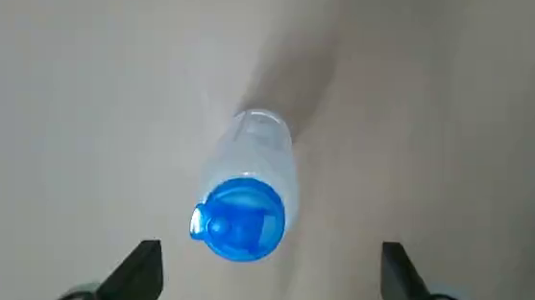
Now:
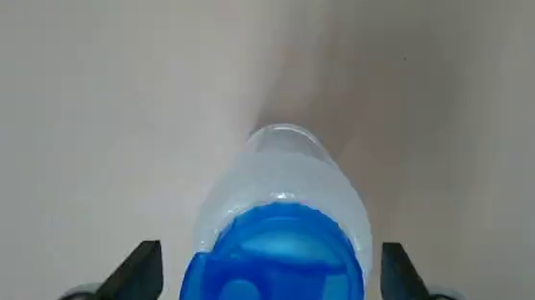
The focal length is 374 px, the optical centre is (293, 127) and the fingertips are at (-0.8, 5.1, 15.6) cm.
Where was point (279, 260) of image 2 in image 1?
[241, 207]
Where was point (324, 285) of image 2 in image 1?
[263, 219]
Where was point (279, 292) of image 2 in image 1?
[241, 222]
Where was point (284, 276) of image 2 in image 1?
[244, 214]
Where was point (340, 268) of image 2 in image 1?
[272, 212]
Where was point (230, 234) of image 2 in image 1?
[215, 194]
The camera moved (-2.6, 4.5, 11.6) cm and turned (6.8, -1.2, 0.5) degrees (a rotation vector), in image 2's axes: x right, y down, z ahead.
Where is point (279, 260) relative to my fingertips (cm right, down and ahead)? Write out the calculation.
Match in image 1: (241, 207)
Lens distortion: small
With the camera's turn undone = (241, 207) rotated by (-6.8, 1.2, -0.5) degrees = (248, 255)
Parallax in x = 248 − 279 = -31 px
Pixels from centre = 248 − 293 = -45 px
Depth = (focal length × move right − pixels from centre × move ahead) ÷ parallax = (374 × (-2.6) − (-45) × 11.6) ÷ (-31) = (-972.4 − (-522)) ÷ (-31) = -450.4 ÷ (-31) = 14.5 cm
Right of the camera = (x − centre x) × depth ÷ focal length = (279 − 293) × 14.5 ÷ 374 = -0.5 cm
Down from the camera = (y − centre y) × depth ÷ focal length = (260 − 127) × 14.5 ÷ 374 = 5.2 cm
Offset = (right, down, depth) − fingertips = (-0.5, 5.2, 14.5) − (-0.8, 5.1, 15.6) = (0.3, 0.1, -1.1) cm
Is that point where the fingertips would close? yes
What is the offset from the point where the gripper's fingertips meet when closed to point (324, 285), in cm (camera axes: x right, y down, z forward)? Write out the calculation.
Match in image 1: (263, 219)
Lens distortion: small
With the camera's turn undone = (263, 219) rotated by (-6.8, 1.2, -0.5) degrees = (271, 268)
Parallax in x = 271 − 324 = -53 px
Pixels from centre = 271 − 293 = -22 px
Depth = (focal length × move right − pixels from centre × move ahead) ÷ parallax = (374 × (-2.6) − (-22) × 11.6) ÷ (-53) = (-972.4 − (-255.2)) ÷ (-53) = -717.2 ÷ (-53) = 13.5 cm
Right of the camera = (x − centre x) × depth ÷ focal length = (324 − 293) × 13.5 ÷ 374 = 1.1 cm
Down from the camera = (y − centre y) × depth ÷ focal length = (285 − 127) × 13.5 ÷ 374 = 5.7 cm
Offset = (right, down, depth) − fingertips = (1.1, 5.7, 13.5) − (-0.8, 5.1, 15.6) = (1.9, 0.6, -2.1) cm
Is that point where the fingertips would close? yes
